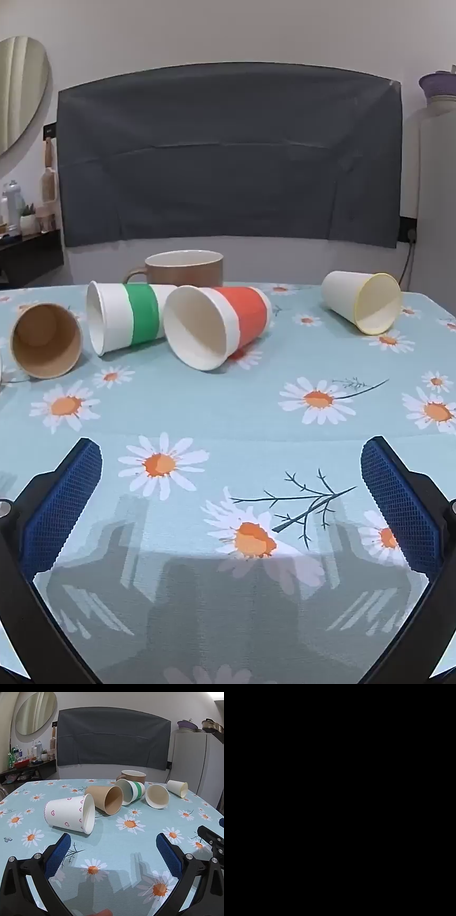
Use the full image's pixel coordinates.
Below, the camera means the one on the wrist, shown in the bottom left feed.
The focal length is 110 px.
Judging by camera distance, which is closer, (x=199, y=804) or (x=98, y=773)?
(x=199, y=804)

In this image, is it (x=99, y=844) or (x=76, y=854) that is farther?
(x=99, y=844)

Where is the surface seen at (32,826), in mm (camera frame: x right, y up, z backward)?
(-183, -50, -191)

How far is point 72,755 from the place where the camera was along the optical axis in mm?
904

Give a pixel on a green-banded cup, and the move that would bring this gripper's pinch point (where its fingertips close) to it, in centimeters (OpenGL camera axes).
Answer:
(130, 792), offset (4.9, 6.7, -15.0)

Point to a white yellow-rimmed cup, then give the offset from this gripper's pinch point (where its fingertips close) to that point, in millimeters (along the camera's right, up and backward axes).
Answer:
(178, 788), offset (286, 102, -264)

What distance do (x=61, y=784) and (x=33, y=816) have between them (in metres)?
0.250

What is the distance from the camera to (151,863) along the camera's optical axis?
0.145 meters

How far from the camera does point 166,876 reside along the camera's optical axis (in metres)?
0.120

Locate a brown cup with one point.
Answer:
[108, 799]

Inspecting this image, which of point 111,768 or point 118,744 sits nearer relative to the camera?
point 118,744

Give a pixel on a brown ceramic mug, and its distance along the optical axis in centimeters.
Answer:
(133, 776), 36.0 centimeters

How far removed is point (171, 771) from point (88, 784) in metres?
1.022

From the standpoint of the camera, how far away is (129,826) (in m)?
0.225

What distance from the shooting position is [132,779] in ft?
1.196

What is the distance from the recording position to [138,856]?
159 millimetres

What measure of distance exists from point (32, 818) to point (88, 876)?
0.203 meters

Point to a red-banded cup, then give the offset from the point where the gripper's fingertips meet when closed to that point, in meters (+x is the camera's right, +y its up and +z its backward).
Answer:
[157, 796], offset (0.138, 0.058, -0.174)

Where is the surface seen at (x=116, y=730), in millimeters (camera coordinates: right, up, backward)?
(36, 689, -818)

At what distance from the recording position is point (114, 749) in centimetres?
90.8

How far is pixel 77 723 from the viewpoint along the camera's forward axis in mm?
749

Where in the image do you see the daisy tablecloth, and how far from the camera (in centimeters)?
(113, 830), 21.3 centimeters

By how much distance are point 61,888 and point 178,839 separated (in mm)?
237
